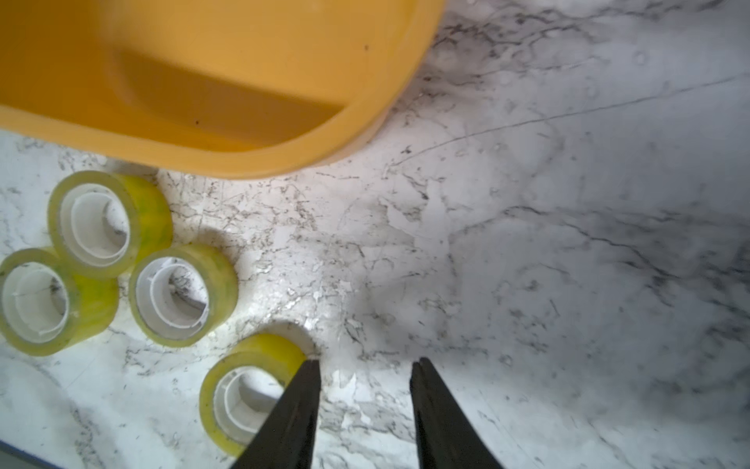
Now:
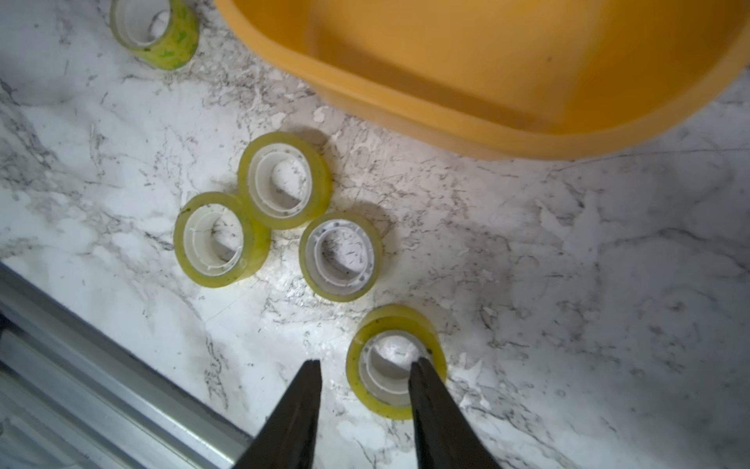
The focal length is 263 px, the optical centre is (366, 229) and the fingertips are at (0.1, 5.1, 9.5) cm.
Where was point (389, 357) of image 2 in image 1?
[262, 390]
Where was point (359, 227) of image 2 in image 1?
[187, 261]
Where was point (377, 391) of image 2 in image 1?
[240, 434]
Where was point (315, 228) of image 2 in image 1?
[143, 270]
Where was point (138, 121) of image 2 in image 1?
out of view
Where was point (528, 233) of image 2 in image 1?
[378, 235]
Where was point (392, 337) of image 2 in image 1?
[248, 372]
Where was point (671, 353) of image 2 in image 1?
[533, 334]
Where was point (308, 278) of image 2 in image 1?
[145, 327]
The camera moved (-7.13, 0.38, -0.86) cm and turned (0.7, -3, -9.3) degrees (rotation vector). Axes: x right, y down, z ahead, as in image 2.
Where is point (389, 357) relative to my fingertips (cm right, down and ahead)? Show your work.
In image 1: (262, 390)
Lens distortion: small
Without the rotation = (262, 390) rotated by (-0.7, 3, 9.3) degrees = (253, 373)
Shift in x = 253 - 389 = -136 px
Pixels from centre = 253 - 366 = -113 px
Depth = (focal length × move right - pixels from centre × move ahead) / shift = (263 × (-7.13) - (-113) × (-0.86)) / (-136) = (-1875.19 - 97.18) / (-136) = -1972.37 / (-136) = 14.5 cm
Right of the camera ≈ 1.3 cm
Down from the camera ≈ 6.7 cm
Offset = (right, down, depth) - fingertips = (1.3, 6.7, 14.5) - (0.1, 5.1, 9.5) = (1.2, 1.6, 5.0) cm
Between the fingers? no
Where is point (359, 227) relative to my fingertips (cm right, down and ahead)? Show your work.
In image 1: (187, 261)
Lens distortion: small
Without the rotation = (187, 261) rotated by (-0.7, 3, 9.3) degrees = (203, 236)
Shift in x = 203 - 359 = -156 px
Pixels from centre = 203 - 366 = -163 px
Depth = (focal length × move right - pixels from centre × move ahead) / shift = (263 × (-7.13) - (-163) × (-0.86)) / (-156) = (-1875.19 - 140.18) / (-156) = -2015.37 / (-156) = 12.9 cm
Right of the camera = (x - centre x) × depth / focal length = (359 - 366) × 12.9 / 263 = -0.3 cm
Down from the camera = (y - centre y) × depth / focal length = (227 - 229) × 12.9 / 263 = -0.1 cm
Offset = (right, down, depth) - fingertips = (-0.3, -0.1, 12.9) - (0.1, 5.1, 9.5) = (-0.4, -5.2, 3.4) cm
Between the fingers? no
